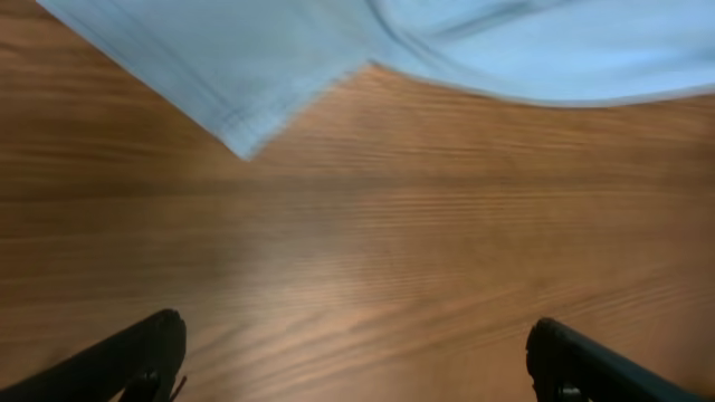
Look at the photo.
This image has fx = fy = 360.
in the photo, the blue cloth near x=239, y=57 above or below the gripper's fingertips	above
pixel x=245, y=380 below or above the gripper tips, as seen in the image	below
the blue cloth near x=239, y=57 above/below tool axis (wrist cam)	58 millimetres up
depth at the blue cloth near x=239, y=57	171 millimetres
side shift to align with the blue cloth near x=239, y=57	56 millimetres to the left
